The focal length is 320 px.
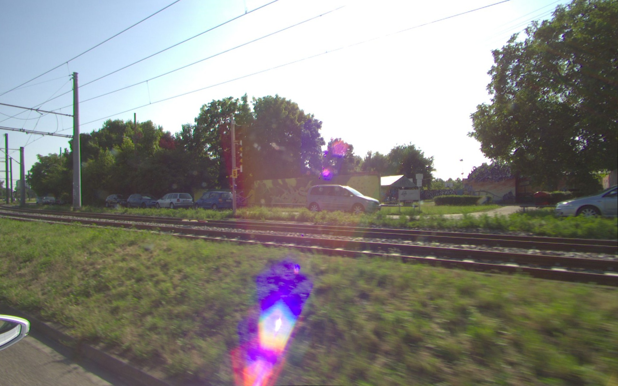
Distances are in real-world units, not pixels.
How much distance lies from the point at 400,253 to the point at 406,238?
1.89 metres

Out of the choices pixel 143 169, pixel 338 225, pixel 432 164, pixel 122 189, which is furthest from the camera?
pixel 432 164

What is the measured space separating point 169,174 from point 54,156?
52.7 m

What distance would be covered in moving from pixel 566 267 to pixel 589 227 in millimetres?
4374

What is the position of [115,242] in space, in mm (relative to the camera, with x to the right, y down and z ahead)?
(-3761, 812, 6127)

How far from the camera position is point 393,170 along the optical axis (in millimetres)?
70768

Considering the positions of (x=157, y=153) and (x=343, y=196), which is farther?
(x=157, y=153)

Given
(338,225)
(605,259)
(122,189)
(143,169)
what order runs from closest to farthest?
(605,259), (338,225), (143,169), (122,189)

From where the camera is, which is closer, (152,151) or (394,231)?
(394,231)

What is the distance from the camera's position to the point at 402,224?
10.6m

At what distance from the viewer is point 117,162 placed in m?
36.0

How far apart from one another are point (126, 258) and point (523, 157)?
74.0ft

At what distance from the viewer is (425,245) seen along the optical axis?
7096 millimetres

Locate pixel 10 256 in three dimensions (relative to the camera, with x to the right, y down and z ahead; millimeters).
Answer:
(-5841, 1081, 6175)

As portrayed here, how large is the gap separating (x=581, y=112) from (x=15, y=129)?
37499 mm

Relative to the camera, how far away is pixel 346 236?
28.5 feet

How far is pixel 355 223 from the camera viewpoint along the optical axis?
36.8ft

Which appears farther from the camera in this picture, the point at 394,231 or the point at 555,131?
the point at 555,131

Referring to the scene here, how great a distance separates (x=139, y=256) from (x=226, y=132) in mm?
35519

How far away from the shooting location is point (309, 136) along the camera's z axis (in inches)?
1717

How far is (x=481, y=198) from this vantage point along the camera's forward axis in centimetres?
3399

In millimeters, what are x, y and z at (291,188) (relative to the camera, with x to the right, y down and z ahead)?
(-1797, -1037, 32367)

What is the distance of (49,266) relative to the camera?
5.20 meters
